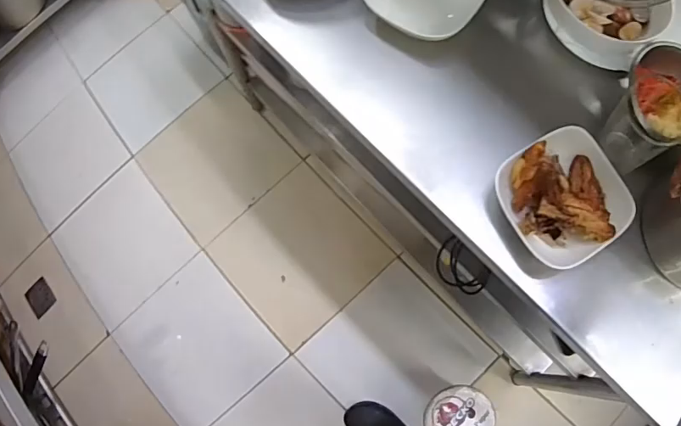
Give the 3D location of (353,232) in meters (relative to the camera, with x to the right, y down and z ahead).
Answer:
(0.036, 0.055, 1.454)

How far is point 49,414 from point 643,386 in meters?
1.426

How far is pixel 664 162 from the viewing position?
22.95 inches

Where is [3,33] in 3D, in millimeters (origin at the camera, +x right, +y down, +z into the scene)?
(-1308, -636, 1602)

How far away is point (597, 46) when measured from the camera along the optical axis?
64.1 centimetres

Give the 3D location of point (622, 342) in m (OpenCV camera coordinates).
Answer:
(0.348, 0.171, 0.573)

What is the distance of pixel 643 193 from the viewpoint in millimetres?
590

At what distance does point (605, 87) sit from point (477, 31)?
0.657ft

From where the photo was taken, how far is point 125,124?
168.2 cm

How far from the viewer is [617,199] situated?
1.850ft

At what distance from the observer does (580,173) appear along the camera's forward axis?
1.931ft

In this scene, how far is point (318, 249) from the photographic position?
147.5 cm

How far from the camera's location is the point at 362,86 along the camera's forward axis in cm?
150.3

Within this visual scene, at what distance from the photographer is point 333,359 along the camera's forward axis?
1416 millimetres
